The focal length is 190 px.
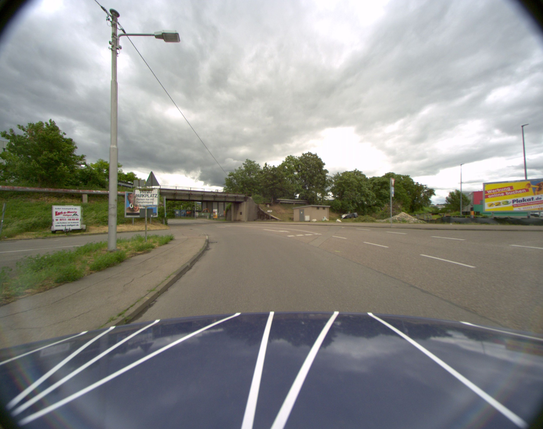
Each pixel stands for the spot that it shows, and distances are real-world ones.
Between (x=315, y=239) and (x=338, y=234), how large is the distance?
322cm

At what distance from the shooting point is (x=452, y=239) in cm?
972

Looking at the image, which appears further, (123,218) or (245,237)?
(123,218)

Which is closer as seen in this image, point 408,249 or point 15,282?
point 15,282

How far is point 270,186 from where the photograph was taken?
4054 cm

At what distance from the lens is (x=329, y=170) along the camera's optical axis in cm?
5281

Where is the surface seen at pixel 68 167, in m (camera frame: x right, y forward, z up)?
(-23.76, 22.20, 5.71)

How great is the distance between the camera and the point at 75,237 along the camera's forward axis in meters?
14.8

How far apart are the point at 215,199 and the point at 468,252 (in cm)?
3661

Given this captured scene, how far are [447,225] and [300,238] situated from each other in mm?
14837

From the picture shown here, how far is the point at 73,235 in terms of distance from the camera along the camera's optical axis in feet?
48.9

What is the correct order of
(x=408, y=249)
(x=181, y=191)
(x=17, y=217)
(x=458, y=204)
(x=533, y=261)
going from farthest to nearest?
1. (x=458, y=204)
2. (x=181, y=191)
3. (x=17, y=217)
4. (x=408, y=249)
5. (x=533, y=261)

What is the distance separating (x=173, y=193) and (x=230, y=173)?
20.0 m

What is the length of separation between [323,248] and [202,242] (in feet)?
23.8

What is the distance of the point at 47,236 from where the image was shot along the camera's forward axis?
14.5m

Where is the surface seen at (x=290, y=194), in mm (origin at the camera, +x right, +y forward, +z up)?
(4282, 45234, 5280)

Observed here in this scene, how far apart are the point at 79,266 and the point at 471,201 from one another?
6822cm

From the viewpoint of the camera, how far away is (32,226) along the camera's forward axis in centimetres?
1647

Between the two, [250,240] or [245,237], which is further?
[245,237]

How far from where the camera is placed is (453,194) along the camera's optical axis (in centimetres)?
4572

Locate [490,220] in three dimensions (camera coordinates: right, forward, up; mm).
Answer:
(19193, 16808, -360)

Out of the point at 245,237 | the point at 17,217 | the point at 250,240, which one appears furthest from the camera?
the point at 17,217

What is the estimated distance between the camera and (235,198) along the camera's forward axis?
41488mm
